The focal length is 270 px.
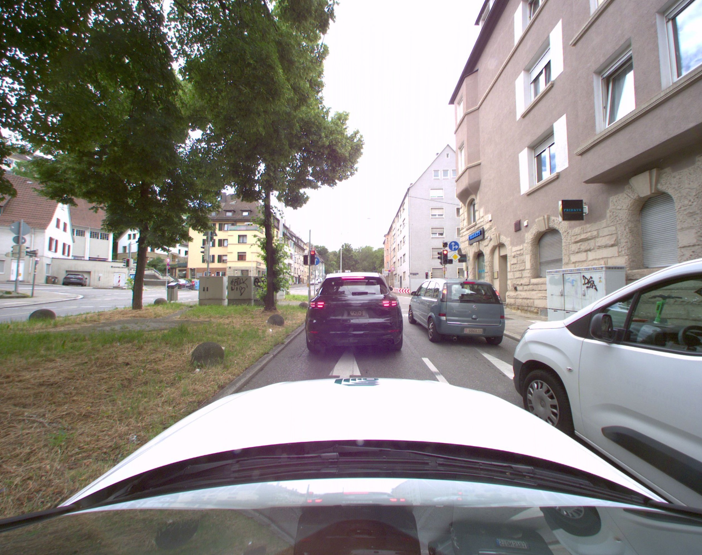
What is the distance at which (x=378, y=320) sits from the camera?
497cm

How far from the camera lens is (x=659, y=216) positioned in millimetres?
6271

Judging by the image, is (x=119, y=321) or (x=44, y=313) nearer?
(x=119, y=321)

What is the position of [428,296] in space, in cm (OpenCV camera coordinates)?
(207, 51, 718)

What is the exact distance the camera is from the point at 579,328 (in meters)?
2.18

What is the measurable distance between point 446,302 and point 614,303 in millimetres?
4146

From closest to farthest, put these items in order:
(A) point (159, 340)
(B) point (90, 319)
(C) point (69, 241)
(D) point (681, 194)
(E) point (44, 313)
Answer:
(A) point (159, 340) → (D) point (681, 194) → (B) point (90, 319) → (E) point (44, 313) → (C) point (69, 241)

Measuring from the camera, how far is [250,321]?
8188mm

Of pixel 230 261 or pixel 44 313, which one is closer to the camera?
pixel 44 313

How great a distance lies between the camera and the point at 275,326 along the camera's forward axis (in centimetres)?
779

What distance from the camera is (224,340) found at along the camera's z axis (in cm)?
579

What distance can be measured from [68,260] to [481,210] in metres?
46.8

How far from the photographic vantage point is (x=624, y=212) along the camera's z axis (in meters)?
6.83

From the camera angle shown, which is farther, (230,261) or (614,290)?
(230,261)

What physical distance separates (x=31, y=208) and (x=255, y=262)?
86.7ft

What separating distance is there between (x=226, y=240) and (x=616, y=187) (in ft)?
176

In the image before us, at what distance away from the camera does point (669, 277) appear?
5.69 ft

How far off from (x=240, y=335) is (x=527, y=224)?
1118 cm

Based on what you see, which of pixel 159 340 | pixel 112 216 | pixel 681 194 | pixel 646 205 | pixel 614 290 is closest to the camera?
pixel 614 290

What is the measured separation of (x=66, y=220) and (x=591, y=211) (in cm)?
5431

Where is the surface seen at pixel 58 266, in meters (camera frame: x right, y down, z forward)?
(-36.03, -1.33, 33.50)

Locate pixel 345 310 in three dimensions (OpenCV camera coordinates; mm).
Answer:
(-101, 603, 5030)

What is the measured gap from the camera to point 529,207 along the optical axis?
10694 millimetres
